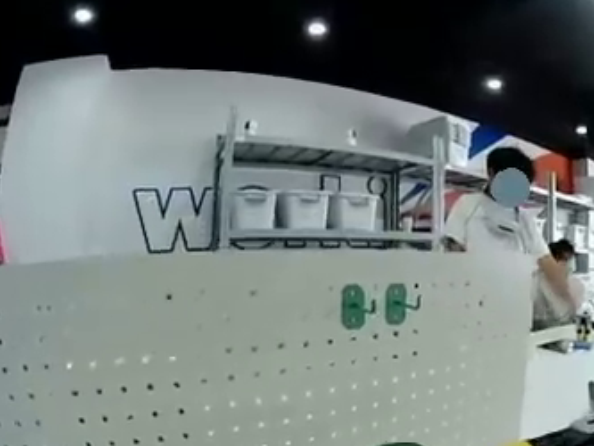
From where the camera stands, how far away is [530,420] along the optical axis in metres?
0.63

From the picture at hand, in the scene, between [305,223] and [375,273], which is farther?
[305,223]

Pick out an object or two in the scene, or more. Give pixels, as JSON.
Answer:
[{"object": "person", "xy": [503, 220]}]

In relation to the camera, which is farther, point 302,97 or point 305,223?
point 302,97

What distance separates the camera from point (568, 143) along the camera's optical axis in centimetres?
401.7

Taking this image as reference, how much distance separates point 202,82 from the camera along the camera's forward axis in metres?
2.75

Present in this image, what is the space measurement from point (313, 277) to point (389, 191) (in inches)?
115.63

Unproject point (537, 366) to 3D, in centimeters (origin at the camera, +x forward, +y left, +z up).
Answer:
(98.0, -77.8, -45.1)

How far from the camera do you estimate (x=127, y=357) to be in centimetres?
29.9

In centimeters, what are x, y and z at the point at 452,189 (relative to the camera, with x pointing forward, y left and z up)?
(317.7, -135.8, 33.1)

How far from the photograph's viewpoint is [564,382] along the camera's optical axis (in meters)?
0.81

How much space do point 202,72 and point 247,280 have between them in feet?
9.25

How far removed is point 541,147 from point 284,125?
3358mm

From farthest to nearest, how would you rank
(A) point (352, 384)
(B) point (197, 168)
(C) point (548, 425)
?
(B) point (197, 168)
(C) point (548, 425)
(A) point (352, 384)

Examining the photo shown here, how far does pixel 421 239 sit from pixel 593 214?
297.5cm

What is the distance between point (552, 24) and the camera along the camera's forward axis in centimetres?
215.1

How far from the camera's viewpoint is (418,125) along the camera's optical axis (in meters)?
3.13

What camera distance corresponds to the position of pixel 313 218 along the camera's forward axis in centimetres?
237.4
